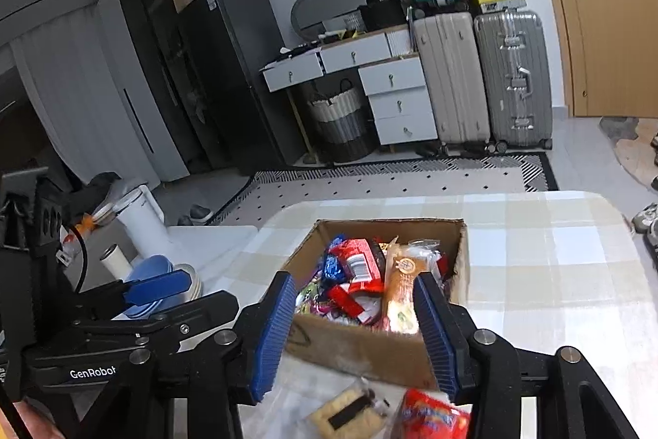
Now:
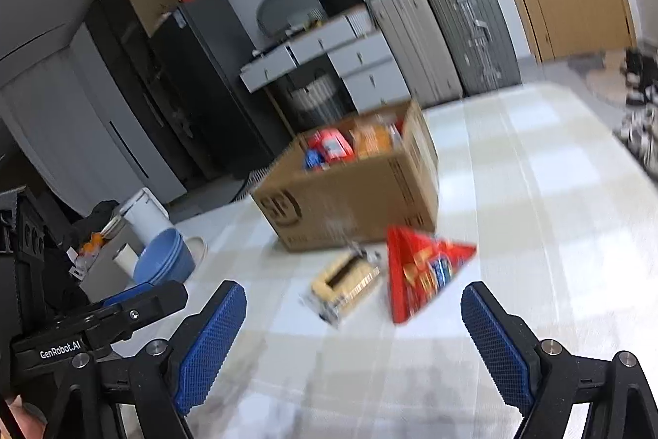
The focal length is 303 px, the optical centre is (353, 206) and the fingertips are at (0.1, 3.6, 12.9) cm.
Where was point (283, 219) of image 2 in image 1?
[287, 339]
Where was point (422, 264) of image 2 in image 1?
out of view
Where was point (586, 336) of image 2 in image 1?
out of view
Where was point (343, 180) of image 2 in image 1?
[366, 339]
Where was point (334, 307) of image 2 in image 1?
out of view
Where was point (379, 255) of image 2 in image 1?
[388, 404]
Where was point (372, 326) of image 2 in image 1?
out of view
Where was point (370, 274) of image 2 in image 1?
[375, 424]
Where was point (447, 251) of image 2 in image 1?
[459, 437]
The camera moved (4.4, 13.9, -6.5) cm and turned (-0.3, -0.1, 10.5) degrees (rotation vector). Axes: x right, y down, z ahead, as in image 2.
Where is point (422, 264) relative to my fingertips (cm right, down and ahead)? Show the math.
Match in image 1: out of view, so can't triangulate
Estimated depth ≈ 25.2 cm
Right of the camera ≈ 5.9 cm
Down from the camera ≈ 5.0 cm
From the fingertips = (right, down, depth) - fingertips = (5.9, 5.0, 25.2) - (0.1, 3.6, 12.9) = (5.8, 1.4, 12.3) cm
Between the fingers? no
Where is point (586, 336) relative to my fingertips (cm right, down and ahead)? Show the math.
Match in image 1: out of view, so can't triangulate
Estimated depth ≈ 16.5 cm
Right of the camera ≈ 18.0 cm
Down from the camera ≈ 10.1 cm
From the fingertips = (right, down, depth) - fingertips = (18.0, 10.1, 16.5) - (0.1, 3.6, 12.9) = (17.9, 6.5, 3.6) cm
Between the fingers? no
